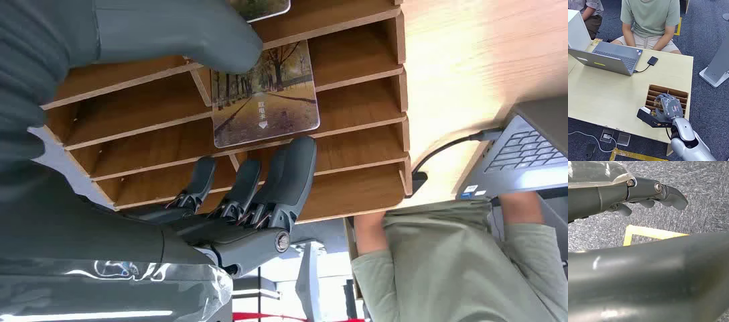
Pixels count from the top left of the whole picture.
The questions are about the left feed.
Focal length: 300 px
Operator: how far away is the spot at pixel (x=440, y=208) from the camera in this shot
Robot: 39.3 inches.
